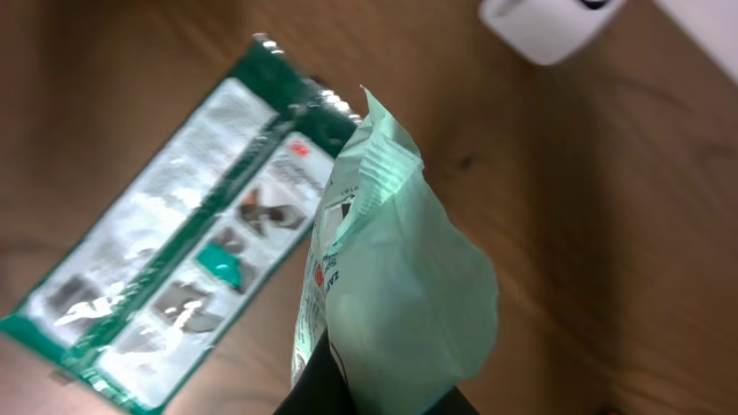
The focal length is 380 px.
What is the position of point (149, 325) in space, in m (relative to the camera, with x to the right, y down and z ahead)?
(-0.177, 0.098, 0.303)

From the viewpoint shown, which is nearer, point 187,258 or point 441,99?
point 187,258

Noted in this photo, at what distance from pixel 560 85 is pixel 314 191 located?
0.267 m

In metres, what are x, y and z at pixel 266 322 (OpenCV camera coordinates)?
(-0.084, 0.100, 0.319)

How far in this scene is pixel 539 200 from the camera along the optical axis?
1.199 ft

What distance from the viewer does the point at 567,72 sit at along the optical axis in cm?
37.3

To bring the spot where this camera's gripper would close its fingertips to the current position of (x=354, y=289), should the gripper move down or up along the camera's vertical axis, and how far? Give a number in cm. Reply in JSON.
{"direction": "up", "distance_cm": 1.9}

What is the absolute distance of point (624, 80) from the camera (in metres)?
0.384

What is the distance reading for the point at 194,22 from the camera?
31.2 cm

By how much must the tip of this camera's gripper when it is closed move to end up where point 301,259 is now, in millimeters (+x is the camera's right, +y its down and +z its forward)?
(-55, 12, 230)

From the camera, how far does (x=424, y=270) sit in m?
0.072

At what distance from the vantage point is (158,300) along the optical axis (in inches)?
11.96

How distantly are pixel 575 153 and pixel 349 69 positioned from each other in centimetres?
23.9

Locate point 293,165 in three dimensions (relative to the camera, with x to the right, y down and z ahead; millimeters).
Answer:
(-62, -35, 322)

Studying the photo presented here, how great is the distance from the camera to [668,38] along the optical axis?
0.393 metres

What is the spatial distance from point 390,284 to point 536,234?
1.103 ft

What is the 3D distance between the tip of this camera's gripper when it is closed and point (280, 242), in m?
0.237

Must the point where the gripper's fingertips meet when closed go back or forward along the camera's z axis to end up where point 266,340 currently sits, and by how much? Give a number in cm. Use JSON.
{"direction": "back", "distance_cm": 1.9}

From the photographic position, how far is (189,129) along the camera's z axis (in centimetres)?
30.9

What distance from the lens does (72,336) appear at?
0.962 ft

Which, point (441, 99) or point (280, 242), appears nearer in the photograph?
point (280, 242)

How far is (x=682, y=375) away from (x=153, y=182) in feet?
1.806

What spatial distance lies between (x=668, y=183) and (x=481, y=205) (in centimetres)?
21.4

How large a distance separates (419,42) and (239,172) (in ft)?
0.662

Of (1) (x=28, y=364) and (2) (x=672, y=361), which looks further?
(2) (x=672, y=361)
